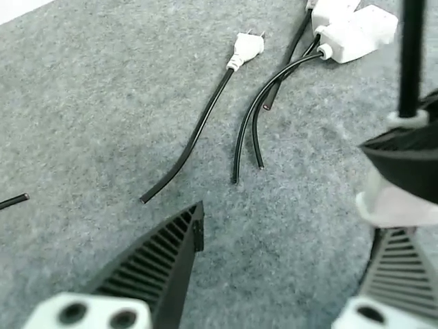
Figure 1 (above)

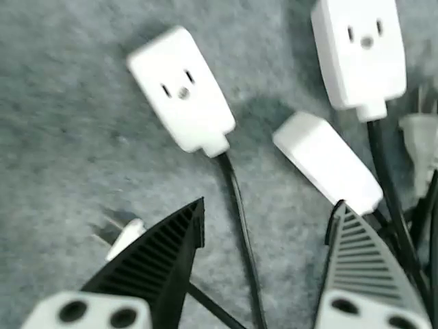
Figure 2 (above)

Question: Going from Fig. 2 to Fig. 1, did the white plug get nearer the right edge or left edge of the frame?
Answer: Right edge.

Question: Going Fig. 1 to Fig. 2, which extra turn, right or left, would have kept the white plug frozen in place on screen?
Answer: Left.

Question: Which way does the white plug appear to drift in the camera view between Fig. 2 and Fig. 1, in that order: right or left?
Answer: Right.

